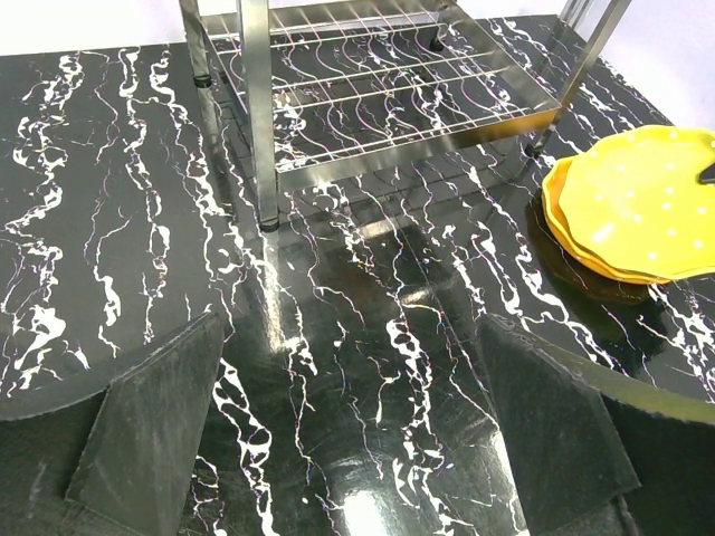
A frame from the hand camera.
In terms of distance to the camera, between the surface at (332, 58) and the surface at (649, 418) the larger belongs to the surface at (332, 58).
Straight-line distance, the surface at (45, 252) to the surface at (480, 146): 20.3 in.
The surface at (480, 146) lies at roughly 22.9 in from the camera.
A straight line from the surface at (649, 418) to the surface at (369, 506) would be 12.4 in long.
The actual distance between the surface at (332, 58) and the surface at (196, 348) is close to 24.5 in.
